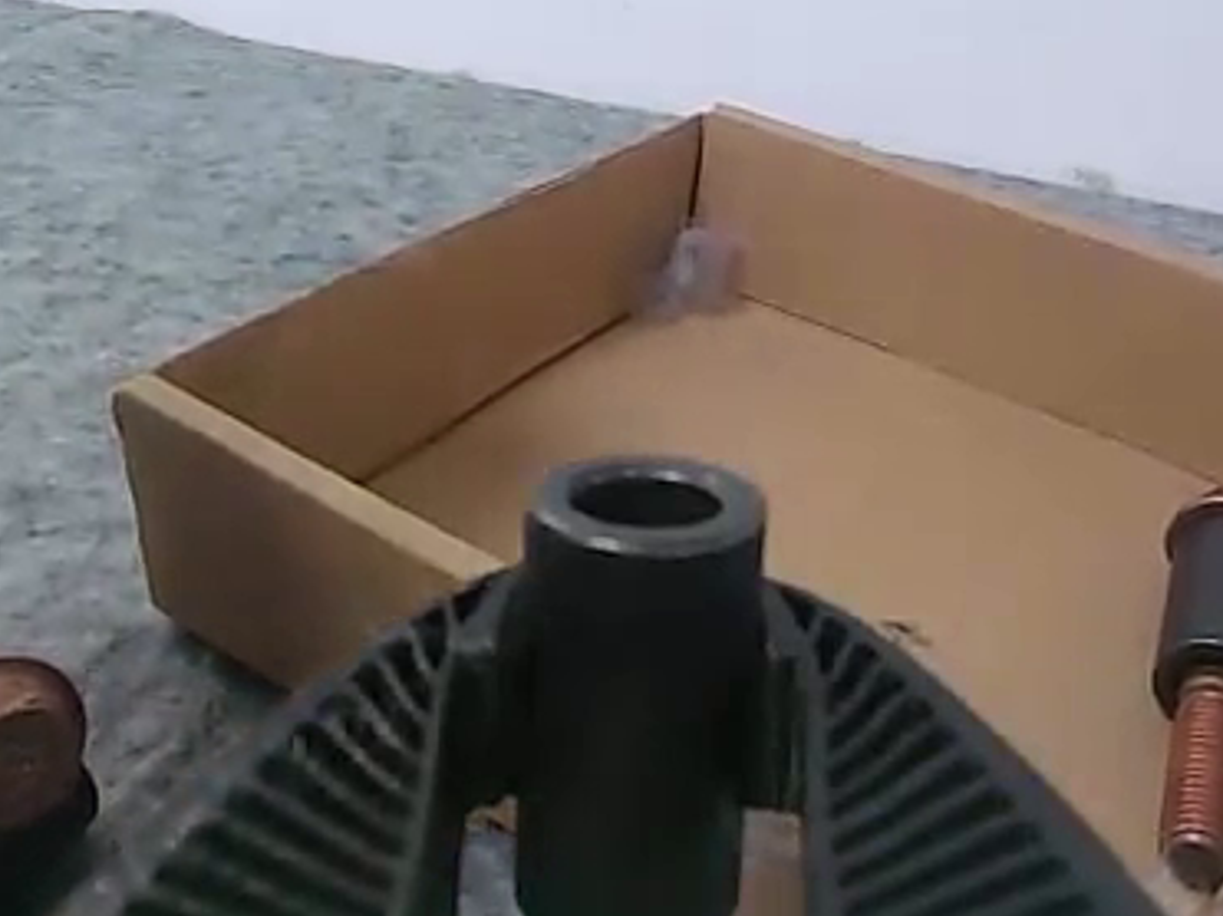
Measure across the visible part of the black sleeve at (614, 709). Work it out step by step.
Actual size ≈ 2.2 cm
Endpoints: (497, 719), (776, 696)
Apparent size = √((776 - 497)² + (719 - 696)²) = 280 px
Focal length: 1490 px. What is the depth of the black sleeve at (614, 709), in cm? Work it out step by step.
Depth = focal length · actual size / apparent size = 1490 · 2.2 / 280 = 11.7 cm
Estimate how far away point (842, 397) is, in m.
0.284
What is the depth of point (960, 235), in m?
0.280
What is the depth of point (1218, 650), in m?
0.203
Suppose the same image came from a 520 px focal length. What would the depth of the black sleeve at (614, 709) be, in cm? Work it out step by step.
Depth = focal length · actual size / apparent size = 520 · 2.2 / 280 = 4.1 cm
